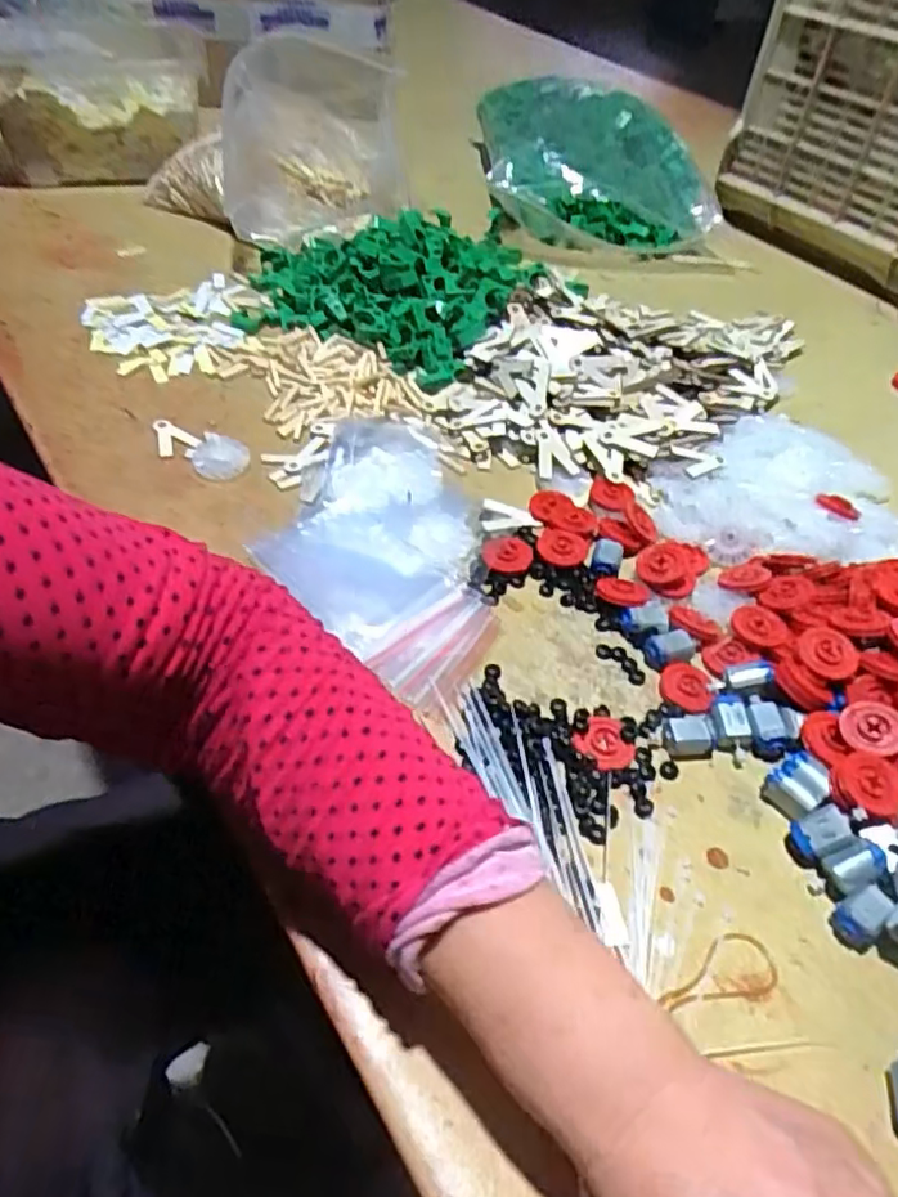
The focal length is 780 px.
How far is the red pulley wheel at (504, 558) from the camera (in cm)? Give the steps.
Opposite edges: (481, 555), (533, 555)
Real size ≈ 3.5 cm
Size in the image = 533 − 481 = 52 px
Depth = focal length × real size / size in the image = 780 × 3.5 / 52 = 52.5 cm
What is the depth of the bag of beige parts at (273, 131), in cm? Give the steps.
Opposite edges: (146, 188), (406, 188)
Real size ≈ 27.3 cm
Size in the image = 406 − 146 = 260 px
Depth = focal length × real size / size in the image = 780 × 27.3 / 260 = 81.9 cm
